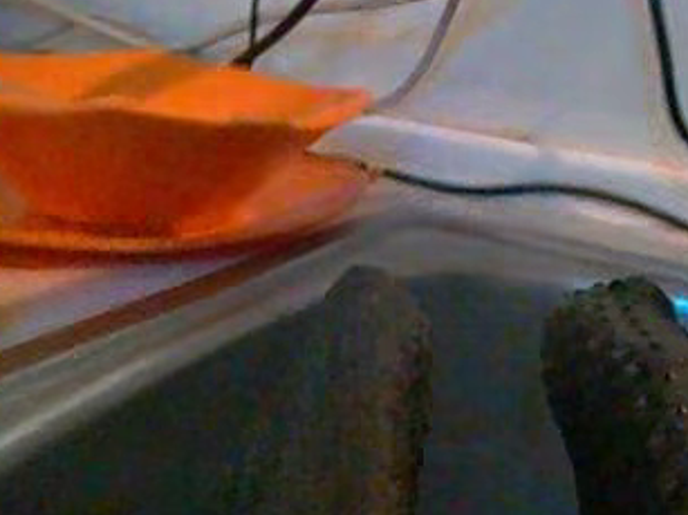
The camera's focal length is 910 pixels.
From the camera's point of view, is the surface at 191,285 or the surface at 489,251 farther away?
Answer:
the surface at 489,251
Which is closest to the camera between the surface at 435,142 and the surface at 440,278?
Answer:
the surface at 440,278
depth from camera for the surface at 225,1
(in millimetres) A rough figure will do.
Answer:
567 mm
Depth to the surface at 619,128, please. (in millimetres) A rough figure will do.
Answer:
480 mm
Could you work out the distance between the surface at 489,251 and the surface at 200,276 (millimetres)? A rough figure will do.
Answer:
145 mm
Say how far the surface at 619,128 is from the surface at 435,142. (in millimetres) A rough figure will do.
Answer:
106 mm
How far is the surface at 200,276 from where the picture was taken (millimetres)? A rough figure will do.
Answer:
355 mm
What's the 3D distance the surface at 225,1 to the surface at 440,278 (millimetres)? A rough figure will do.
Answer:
262 mm
